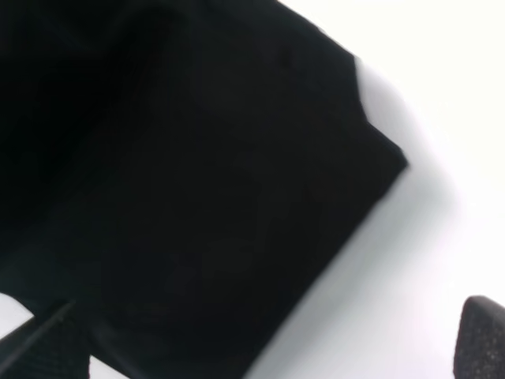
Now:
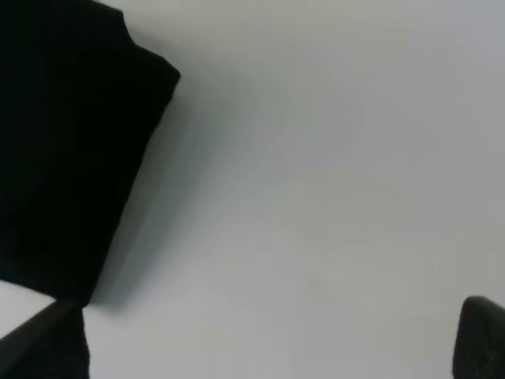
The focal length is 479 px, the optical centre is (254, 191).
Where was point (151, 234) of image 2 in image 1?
[294, 334]
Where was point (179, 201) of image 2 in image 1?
[338, 302]
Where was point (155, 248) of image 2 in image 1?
[294, 352]
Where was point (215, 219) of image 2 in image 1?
[376, 334]
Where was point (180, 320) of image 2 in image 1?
out of view
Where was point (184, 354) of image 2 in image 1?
out of view
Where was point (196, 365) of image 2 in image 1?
out of view
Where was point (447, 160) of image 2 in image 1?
out of view
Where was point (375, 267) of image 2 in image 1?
out of view
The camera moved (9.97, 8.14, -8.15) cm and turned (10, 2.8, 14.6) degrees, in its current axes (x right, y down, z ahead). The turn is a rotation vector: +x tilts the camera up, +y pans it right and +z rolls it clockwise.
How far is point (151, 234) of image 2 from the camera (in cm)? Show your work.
Same point in image 1: (294, 334)
Lens distortion: small
With the camera's turn undone = (294, 334) rotated by (-10, -2.8, -14.6) degrees = (321, 416)
Shift in y = 416 − 234 = 182 px
Pixels from centre = 416 − 191 = 225 px
Depth = (focal length × move down − pixels from centre × move ahead) ÷ shift = (479 × 8.14 − 225 × (-8.15)) ÷ 182 = (3899.06 − (-1833.75)) ÷ 182 = 5732.81 ÷ 182 = 31.5 cm
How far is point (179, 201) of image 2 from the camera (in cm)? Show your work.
Same point in image 1: (338, 302)
Lens distortion: small
With the camera's turn undone = (338, 302) rotated by (-10, -2.8, -14.6) degrees = (355, 369)
Shift in x = 355 − 179 = 176 px
Pixels from centre = 355 − 254 = 101 px
Depth = (focal length × move right − pixels from centre × move ahead) ÷ shift = (479 × 9.97 − 101 × (-8.15)) ÷ 176 = (4775.63 − (-823.15)) ÷ 176 = 5598.78 ÷ 176 = 31.8 cm
